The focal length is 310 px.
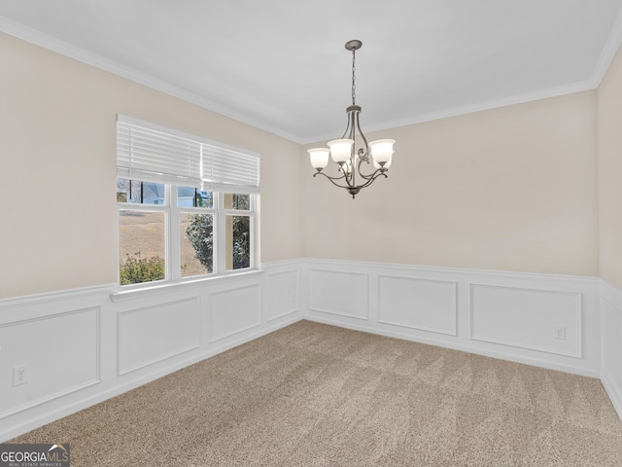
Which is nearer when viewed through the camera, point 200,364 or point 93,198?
point 93,198

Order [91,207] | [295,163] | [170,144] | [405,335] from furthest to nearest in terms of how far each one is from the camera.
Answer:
[295,163]
[405,335]
[170,144]
[91,207]

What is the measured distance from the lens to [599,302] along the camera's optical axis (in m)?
2.93

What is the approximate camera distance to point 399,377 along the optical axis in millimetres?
2988

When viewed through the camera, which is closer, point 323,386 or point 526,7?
point 526,7

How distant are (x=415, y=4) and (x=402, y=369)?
305cm

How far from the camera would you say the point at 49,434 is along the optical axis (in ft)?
7.02

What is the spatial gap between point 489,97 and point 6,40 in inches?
163

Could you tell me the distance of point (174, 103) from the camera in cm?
311

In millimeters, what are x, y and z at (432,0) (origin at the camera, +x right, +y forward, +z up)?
(739, 1894, 1409)

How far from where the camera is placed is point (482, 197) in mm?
3498

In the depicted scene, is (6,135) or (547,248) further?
(547,248)

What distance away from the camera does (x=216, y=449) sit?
1.99 meters

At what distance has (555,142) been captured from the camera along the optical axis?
312cm

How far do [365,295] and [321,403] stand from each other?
1975 millimetres

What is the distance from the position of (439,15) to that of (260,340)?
3.68 m

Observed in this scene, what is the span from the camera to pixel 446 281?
12.1ft

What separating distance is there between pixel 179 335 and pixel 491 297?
10.9 ft

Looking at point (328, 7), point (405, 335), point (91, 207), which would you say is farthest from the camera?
point (405, 335)

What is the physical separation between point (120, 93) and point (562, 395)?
4.56m

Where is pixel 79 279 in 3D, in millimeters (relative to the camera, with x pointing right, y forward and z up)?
(-1823, 2459, -363)

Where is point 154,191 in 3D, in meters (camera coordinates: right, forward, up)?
(-1.54, 3.07, 0.42)

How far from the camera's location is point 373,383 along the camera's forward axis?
9.37 ft
